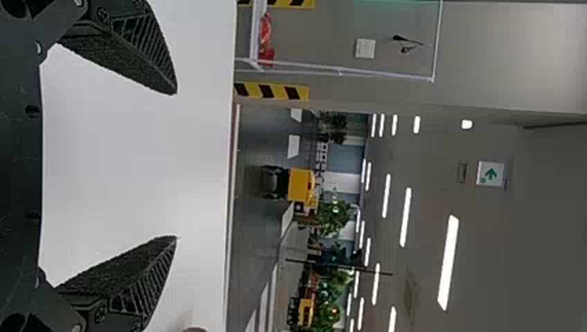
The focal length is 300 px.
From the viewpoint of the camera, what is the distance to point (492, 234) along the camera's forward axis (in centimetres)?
306.3

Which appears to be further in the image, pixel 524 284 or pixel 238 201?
pixel 238 201

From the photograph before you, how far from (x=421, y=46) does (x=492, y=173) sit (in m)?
1.65

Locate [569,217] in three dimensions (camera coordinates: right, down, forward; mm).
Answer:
(1959, 377, 2108)

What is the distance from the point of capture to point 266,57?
6.521 feet

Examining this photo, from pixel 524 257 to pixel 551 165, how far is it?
2.715 ft

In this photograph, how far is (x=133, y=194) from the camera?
335mm

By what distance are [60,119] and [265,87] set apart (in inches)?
79.01

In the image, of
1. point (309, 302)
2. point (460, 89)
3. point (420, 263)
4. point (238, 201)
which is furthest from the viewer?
point (309, 302)

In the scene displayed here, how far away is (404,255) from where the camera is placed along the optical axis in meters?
6.19

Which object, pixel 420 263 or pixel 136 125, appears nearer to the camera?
pixel 136 125

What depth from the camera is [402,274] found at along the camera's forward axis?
6.04m

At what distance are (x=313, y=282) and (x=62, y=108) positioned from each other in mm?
10044

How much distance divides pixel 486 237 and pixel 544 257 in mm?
857

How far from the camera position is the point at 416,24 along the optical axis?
1997mm

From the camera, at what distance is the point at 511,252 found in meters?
2.71

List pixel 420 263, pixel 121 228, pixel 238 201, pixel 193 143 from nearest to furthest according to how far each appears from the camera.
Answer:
pixel 121 228 < pixel 193 143 < pixel 238 201 < pixel 420 263

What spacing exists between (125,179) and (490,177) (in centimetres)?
332.0

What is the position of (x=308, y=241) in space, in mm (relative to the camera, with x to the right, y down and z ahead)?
(456, 2428, 9501)

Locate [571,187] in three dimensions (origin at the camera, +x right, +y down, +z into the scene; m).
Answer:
(1.983, 0.162, 2.123)

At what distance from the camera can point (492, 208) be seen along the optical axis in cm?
311.0

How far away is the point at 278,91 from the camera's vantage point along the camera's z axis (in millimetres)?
2176

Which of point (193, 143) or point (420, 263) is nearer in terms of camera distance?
point (193, 143)
